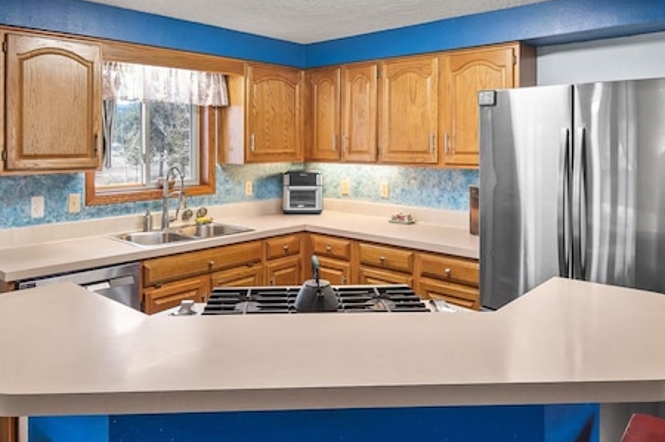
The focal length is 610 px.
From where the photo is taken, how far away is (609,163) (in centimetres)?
268

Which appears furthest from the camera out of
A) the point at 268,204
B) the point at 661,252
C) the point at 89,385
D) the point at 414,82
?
the point at 268,204

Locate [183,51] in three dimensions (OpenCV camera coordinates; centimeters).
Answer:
(-96, -110, 394)

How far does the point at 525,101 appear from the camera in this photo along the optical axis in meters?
2.97

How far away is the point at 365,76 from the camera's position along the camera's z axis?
14.5 ft

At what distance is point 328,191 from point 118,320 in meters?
3.65

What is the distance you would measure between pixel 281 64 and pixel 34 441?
11.5ft

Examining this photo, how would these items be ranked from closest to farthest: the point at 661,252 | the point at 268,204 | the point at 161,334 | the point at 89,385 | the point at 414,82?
the point at 89,385
the point at 161,334
the point at 661,252
the point at 414,82
the point at 268,204

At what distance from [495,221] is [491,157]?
32 centimetres

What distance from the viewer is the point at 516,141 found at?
3021 mm

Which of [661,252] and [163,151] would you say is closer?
[661,252]

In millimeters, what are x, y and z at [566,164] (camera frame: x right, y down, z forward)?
(1065, -255, 2814)

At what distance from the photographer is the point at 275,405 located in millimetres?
1145

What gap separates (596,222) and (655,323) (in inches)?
48.4

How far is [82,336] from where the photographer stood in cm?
143

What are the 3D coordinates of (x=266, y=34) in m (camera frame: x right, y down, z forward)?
(-0.47, -1.33, 4.39)

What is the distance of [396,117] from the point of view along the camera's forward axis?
13.9ft

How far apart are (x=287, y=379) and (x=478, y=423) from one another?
498 millimetres

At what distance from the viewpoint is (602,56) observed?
370 centimetres

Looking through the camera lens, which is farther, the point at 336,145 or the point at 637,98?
the point at 336,145

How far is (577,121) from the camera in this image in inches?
110

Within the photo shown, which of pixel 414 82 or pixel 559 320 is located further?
pixel 414 82

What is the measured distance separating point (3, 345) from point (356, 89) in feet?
11.5
